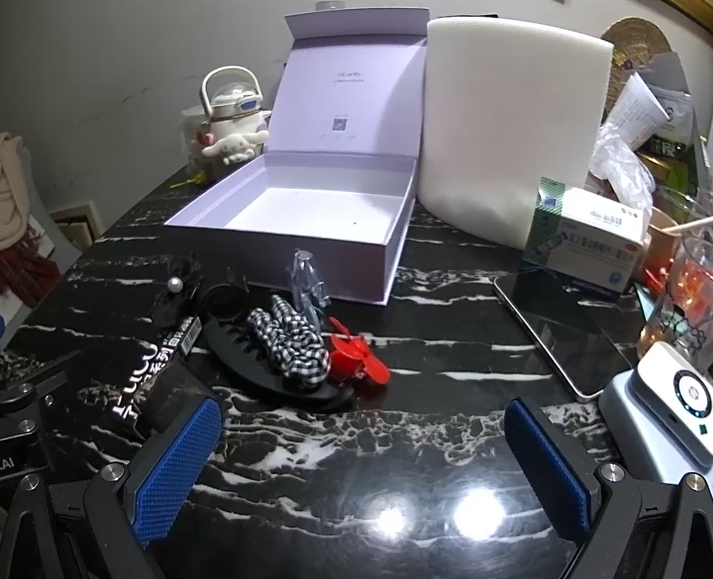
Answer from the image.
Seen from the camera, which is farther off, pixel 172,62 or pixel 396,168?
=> That's pixel 172,62.
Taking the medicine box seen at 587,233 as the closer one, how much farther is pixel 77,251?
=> Roughly 52.5 centimetres.
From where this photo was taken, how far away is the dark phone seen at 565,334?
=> The dark phone seen at 565,334 sits about 24.5 centimetres away.
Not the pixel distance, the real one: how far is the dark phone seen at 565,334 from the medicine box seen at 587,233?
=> Close to 10.2 centimetres.
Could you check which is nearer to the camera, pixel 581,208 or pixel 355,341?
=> The nearer one is pixel 355,341.
